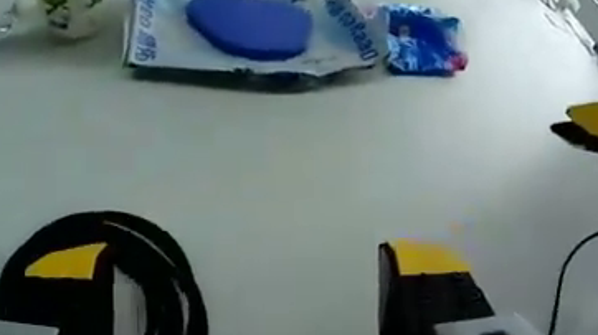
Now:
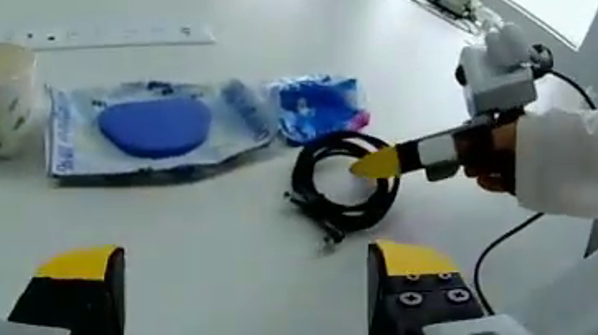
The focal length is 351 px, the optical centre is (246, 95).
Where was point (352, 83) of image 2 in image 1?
[454, 22]
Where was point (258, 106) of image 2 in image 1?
[366, 23]
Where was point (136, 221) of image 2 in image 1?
[225, 128]
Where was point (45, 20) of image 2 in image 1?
out of view
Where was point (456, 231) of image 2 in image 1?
[529, 204]
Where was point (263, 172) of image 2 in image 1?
[364, 96]
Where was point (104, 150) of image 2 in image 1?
[193, 43]
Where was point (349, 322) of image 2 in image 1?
hidden
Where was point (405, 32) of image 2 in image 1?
out of view
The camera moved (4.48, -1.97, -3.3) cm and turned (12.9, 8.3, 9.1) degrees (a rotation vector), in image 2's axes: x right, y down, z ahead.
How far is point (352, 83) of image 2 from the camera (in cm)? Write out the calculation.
Match in image 1: (454, 22)
Lens distortion: too large to triangulate
Depth by eye ≈ 42.5 cm
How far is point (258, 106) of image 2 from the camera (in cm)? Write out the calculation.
Match in image 1: (366, 23)
Lens distortion: too large to triangulate
Depth by eye ≈ 34.9 cm
